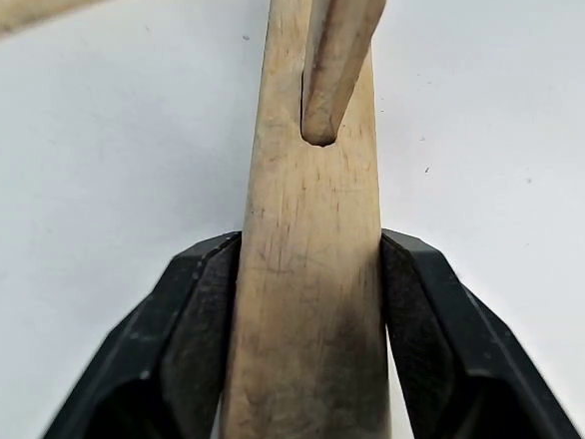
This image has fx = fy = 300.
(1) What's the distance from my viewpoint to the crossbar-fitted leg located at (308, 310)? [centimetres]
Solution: I'd estimate 7.5 centimetres.
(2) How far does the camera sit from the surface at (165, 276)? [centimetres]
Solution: I'd estimate 6.6 centimetres.
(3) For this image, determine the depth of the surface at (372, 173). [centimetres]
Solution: Approximately 9.1 centimetres.
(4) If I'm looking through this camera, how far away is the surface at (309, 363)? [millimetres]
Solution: The surface at (309, 363) sits about 71 millimetres away.
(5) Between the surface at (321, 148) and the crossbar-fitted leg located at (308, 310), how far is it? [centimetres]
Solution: Roughly 4.8 centimetres.
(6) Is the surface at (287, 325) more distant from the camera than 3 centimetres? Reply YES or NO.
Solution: YES
